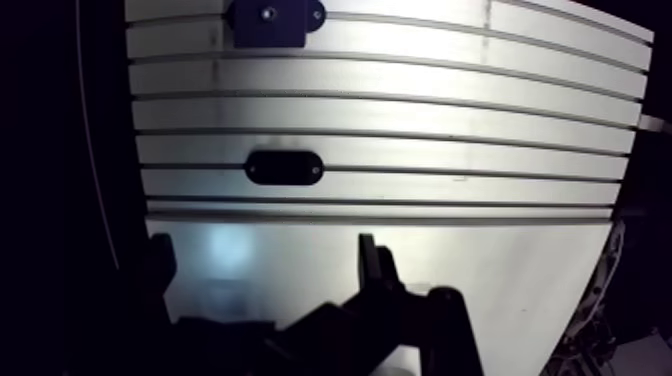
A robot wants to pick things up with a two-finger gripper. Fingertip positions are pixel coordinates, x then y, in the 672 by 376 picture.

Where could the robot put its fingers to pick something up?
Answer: [[282, 144], [286, 188]]

